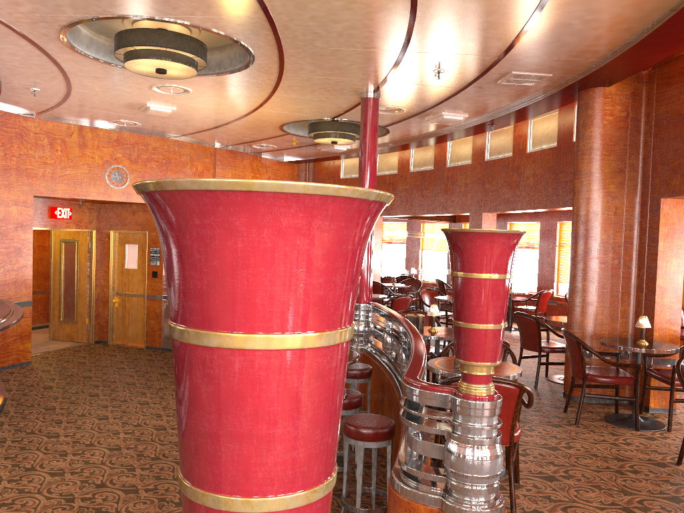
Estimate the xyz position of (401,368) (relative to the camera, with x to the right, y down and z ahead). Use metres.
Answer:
(0.51, 0.89, 5.06)

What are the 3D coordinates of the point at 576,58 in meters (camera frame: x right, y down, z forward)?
(2.04, -1.80, 5.16)

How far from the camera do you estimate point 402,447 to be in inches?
125

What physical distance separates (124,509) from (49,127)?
21.0ft

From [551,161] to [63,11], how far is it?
578 centimetres

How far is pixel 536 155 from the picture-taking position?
26.1 ft

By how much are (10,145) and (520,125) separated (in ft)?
23.2

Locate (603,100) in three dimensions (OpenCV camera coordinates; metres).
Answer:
(2.59, -1.62, 5.86)

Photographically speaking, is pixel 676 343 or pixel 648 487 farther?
pixel 676 343

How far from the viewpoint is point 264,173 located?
11845mm

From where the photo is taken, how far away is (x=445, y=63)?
5415 millimetres

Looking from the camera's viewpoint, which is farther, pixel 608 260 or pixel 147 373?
pixel 147 373

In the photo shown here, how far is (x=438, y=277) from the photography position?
43.5ft

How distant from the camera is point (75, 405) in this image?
667cm

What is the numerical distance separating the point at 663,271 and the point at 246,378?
579cm

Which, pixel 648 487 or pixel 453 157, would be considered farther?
pixel 453 157

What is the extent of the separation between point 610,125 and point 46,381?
289 inches

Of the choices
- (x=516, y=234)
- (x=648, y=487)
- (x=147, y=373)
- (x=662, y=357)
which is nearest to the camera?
(x=516, y=234)

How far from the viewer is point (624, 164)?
19.4 feet

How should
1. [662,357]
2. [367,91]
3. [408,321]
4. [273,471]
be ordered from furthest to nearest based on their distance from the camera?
[367,91]
[662,357]
[408,321]
[273,471]

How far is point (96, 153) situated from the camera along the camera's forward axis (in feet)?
29.8

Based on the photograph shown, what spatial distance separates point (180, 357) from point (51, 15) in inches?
185

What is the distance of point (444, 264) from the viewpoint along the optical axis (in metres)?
13.4
